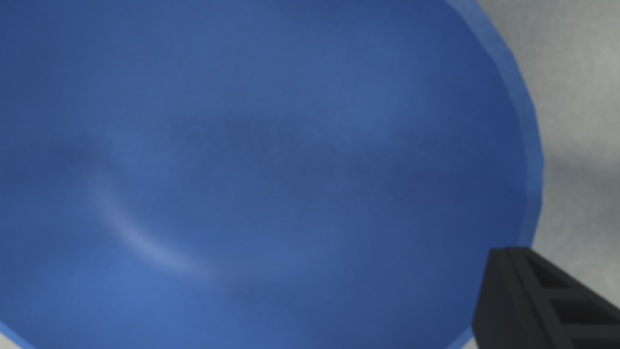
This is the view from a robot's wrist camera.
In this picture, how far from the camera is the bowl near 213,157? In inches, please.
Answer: 5.4
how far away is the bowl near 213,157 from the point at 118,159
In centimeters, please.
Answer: 2.3
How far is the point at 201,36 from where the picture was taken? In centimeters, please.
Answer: 12.2
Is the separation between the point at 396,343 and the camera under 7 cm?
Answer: no
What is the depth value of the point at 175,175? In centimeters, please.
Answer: 14.0
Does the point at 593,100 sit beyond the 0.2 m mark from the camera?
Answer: no
